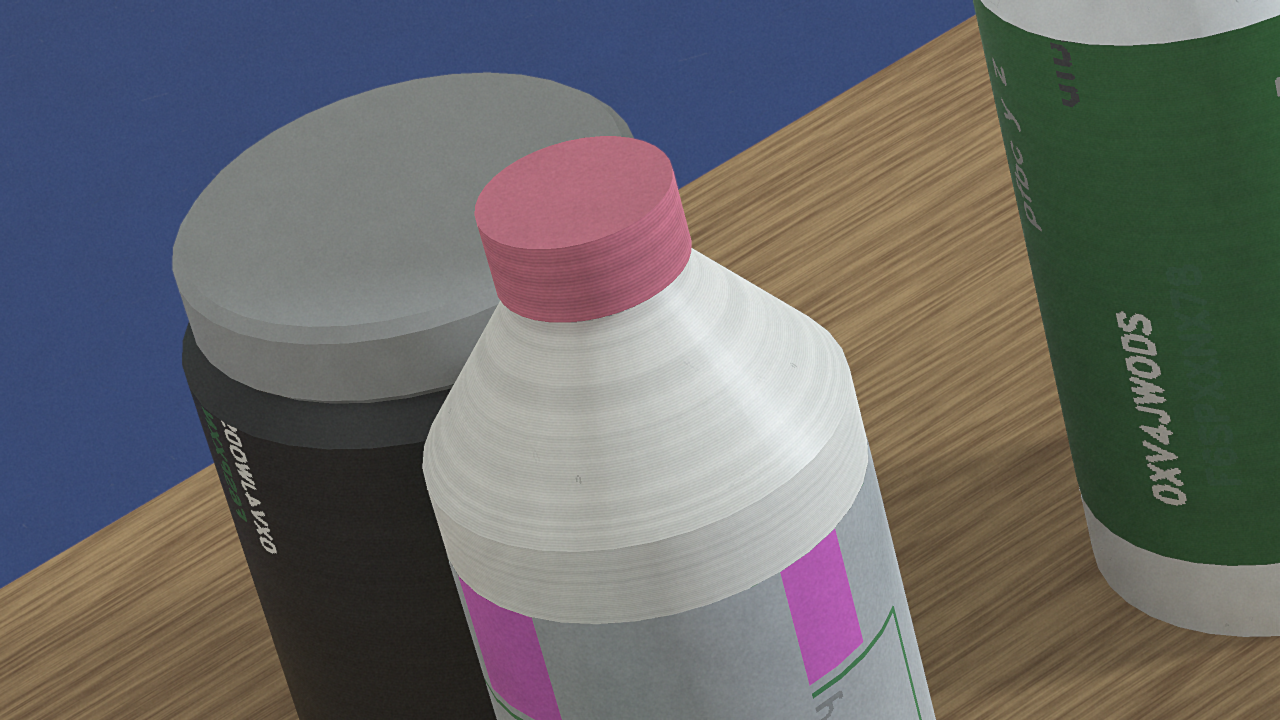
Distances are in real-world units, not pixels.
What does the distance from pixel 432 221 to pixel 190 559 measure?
0.140m

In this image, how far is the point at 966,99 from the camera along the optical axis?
3.279ft

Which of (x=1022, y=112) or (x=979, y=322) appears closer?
(x=1022, y=112)

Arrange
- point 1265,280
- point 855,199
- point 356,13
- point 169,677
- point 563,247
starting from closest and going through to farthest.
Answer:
point 563,247 → point 1265,280 → point 169,677 → point 855,199 → point 356,13

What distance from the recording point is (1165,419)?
2.674 ft

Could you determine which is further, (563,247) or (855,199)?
(855,199)

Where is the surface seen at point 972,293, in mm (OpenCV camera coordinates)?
(62, -12, 941)

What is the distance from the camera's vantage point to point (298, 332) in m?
0.791

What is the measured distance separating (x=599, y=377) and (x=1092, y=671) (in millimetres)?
141

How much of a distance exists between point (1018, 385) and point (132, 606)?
0.547 feet

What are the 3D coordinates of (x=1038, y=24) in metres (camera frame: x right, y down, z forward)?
(0.062, -0.052, 0.781)

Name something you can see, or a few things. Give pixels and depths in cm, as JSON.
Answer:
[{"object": "bottle", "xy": [659, 473], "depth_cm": 73.2}]

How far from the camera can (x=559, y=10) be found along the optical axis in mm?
3144

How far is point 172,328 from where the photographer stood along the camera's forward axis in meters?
2.932

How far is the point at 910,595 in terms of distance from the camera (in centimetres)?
86.7

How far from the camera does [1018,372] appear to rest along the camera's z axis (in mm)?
916

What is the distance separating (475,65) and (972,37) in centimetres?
210.1

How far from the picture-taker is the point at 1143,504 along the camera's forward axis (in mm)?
830
